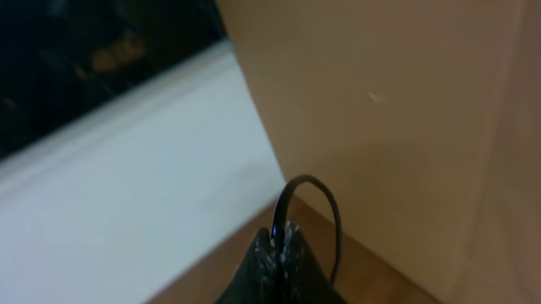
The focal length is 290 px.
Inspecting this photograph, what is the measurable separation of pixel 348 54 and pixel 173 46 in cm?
32.8

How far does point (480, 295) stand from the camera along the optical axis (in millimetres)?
379

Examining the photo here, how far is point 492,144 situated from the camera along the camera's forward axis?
24.0cm

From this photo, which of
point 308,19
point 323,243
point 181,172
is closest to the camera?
point 308,19

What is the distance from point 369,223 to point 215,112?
0.348 metres

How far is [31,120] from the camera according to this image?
434 millimetres

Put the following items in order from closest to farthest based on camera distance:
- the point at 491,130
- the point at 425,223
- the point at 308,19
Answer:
the point at 491,130, the point at 308,19, the point at 425,223

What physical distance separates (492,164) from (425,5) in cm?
14.9

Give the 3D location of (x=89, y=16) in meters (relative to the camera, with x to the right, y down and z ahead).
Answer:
(-0.270, -0.203, 0.431)

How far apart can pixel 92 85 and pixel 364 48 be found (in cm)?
41.6

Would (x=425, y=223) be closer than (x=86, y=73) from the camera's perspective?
Yes

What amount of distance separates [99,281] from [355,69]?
0.577 meters

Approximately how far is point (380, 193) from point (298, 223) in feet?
0.923

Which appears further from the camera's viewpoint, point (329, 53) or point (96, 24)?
point (96, 24)

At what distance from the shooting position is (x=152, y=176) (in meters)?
0.528

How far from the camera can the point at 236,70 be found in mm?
549

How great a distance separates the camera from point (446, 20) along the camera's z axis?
21.0 cm

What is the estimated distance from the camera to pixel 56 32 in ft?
1.376

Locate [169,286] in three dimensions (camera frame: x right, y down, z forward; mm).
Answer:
(-223, 297, 638)

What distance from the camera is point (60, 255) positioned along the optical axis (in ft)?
1.583

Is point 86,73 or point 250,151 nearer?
point 86,73

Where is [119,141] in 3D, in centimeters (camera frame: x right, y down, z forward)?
(-24.7, -1.7, 47.3)

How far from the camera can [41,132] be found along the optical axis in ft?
1.442
